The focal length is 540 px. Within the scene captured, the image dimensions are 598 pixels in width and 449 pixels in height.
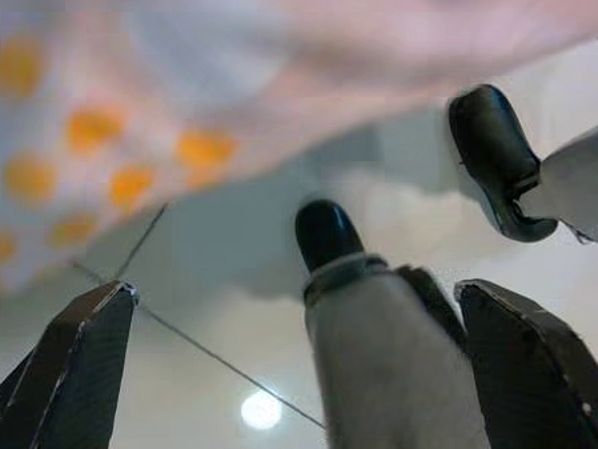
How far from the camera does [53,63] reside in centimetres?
11.7

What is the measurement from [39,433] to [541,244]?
0.704 m

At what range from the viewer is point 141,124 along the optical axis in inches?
5.29

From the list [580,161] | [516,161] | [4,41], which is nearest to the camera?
[4,41]

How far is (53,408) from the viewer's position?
70 millimetres

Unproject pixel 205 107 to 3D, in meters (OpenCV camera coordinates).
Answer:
(-0.024, -0.030, 0.137)

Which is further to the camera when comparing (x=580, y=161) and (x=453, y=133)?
(x=453, y=133)

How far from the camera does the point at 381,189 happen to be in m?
0.656

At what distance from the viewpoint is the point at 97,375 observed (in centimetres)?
8.6

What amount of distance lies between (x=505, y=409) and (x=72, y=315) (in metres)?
0.076

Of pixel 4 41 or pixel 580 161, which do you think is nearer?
pixel 4 41

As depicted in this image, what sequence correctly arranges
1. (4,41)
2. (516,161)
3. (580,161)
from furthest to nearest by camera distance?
(516,161) → (580,161) → (4,41)

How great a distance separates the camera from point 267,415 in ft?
2.306

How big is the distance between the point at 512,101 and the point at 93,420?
2.134ft

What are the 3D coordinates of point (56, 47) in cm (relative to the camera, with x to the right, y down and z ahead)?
(-5.3, -3.9, 11.6)

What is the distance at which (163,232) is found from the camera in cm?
63.9

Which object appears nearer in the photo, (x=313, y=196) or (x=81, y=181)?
(x=81, y=181)

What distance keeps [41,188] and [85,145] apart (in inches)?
0.65

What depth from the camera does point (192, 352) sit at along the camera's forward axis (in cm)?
68.1

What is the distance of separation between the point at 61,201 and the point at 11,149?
0.062 feet

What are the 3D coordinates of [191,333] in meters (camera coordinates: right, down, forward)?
(-0.137, 0.138, 0.674)

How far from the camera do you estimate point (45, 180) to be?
0.133 m

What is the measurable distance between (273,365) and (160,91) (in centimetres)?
60.3
